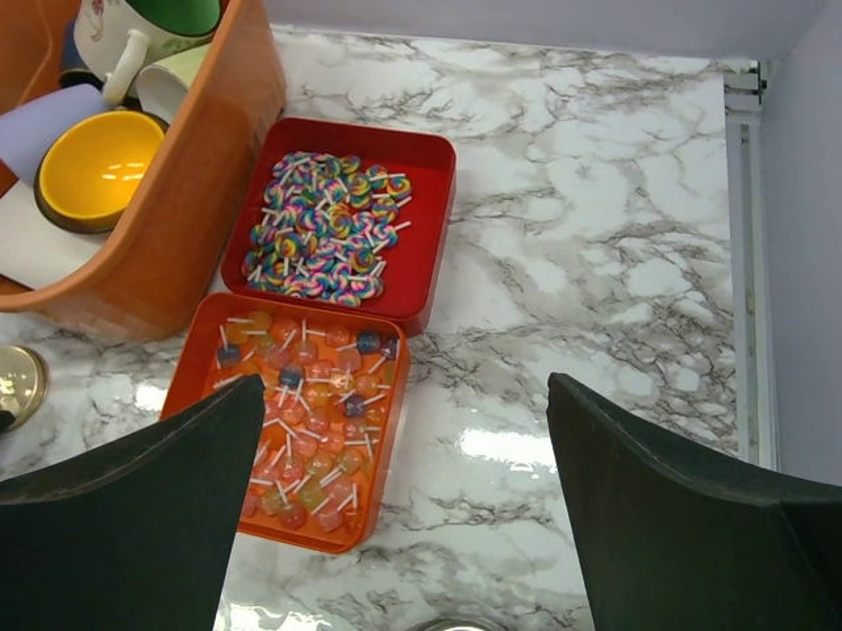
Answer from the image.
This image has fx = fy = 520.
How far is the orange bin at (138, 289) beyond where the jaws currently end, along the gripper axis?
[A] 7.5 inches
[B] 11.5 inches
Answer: A
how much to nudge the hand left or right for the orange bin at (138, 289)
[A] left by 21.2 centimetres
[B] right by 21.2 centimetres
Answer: A
